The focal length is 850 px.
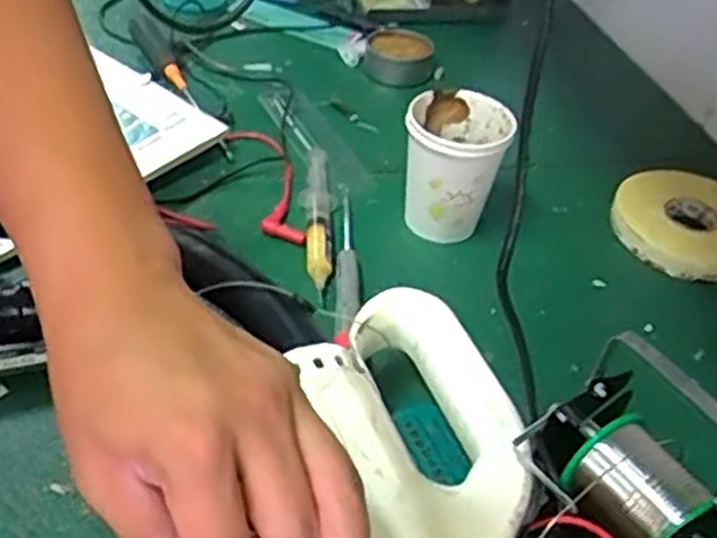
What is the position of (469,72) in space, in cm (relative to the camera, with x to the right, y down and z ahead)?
(11.3, -20.0, 87.0)

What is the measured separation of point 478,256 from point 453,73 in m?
0.33

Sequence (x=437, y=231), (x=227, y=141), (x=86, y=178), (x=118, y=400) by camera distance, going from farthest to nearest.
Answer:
(x=227, y=141) > (x=437, y=231) > (x=86, y=178) > (x=118, y=400)

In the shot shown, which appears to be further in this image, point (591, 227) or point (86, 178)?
point (591, 227)

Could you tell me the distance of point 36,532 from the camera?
415 millimetres

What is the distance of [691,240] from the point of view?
2.095ft

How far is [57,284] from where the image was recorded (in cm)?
31.4

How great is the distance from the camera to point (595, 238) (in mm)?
661

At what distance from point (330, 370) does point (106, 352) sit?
0.14 meters

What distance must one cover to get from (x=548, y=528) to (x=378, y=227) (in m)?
0.29

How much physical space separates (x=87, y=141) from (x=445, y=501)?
21.3cm

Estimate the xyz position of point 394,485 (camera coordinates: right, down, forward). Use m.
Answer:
(0.015, 0.093, 0.367)

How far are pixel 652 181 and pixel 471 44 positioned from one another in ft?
0.93

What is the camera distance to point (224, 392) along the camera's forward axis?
281mm

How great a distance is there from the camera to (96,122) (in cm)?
34.8

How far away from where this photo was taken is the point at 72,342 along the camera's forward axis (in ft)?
0.99

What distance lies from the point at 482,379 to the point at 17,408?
0.26 metres

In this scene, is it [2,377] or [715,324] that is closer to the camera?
[2,377]

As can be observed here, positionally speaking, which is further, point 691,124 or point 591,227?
point 691,124

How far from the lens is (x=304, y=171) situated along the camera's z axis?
660mm

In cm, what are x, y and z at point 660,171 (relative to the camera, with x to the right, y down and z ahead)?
(25.3, -8.2, 72.0)

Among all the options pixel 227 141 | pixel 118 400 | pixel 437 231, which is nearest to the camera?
pixel 118 400

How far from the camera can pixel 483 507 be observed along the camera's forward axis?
375 mm
